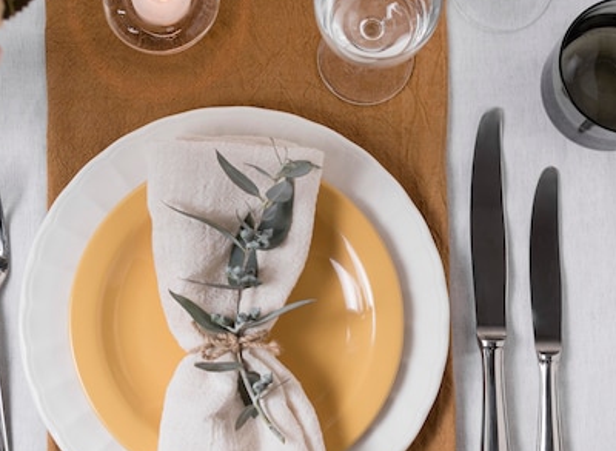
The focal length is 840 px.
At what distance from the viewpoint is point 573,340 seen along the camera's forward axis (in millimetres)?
738

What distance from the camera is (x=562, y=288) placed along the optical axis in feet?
2.42

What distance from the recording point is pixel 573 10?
2.47ft

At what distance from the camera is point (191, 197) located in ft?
2.07

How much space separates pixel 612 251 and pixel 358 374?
249mm

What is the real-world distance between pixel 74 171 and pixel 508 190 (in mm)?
373

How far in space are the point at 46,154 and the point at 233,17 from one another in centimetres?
20

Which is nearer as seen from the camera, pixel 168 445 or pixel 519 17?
pixel 168 445

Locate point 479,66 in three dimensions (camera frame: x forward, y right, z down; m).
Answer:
(0.74, 0.15, -0.14)

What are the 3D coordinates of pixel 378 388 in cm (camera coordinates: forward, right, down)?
(68, 6, 13)

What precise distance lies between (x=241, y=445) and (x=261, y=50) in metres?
0.33

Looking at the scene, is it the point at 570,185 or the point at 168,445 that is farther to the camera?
the point at 570,185

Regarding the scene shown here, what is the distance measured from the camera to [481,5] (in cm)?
74

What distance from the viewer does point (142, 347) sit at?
0.69 metres

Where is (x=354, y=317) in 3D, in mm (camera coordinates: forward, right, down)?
(701, 38, 77)

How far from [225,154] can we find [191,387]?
0.18 m

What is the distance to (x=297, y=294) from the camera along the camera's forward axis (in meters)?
0.70

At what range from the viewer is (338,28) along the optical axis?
716 mm

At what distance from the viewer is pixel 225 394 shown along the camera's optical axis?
0.63 meters

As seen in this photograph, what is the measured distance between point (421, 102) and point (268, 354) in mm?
256
